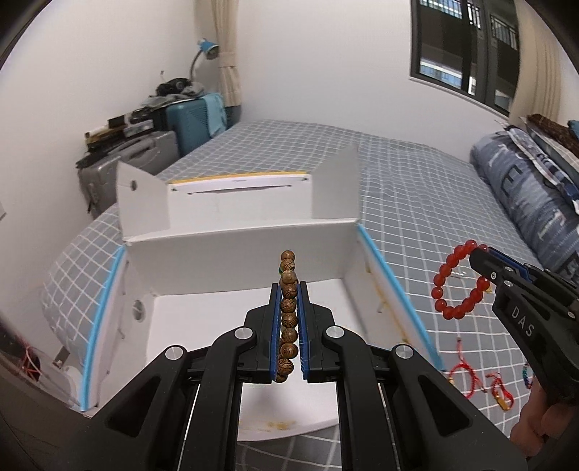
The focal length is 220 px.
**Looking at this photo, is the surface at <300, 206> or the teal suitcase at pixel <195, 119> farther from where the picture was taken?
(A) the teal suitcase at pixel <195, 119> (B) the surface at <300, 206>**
A

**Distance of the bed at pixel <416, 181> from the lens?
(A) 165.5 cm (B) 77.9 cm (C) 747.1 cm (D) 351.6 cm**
B

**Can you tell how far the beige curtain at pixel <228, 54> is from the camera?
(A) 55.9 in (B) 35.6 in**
B

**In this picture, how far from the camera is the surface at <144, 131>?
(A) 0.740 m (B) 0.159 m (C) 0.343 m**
A

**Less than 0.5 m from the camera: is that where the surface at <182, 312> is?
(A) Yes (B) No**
A

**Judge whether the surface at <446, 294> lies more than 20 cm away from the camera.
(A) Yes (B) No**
A

